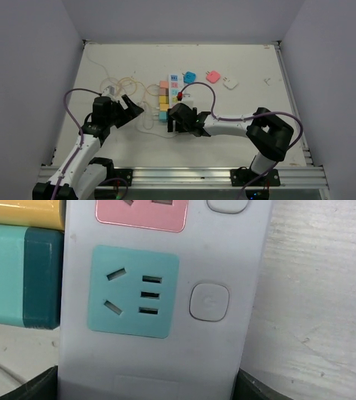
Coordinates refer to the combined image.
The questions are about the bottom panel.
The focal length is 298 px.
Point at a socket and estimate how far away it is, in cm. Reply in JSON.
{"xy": [158, 267], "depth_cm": 10.9}
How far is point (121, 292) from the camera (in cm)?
11.2
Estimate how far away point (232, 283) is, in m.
0.111
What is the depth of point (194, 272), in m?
0.109
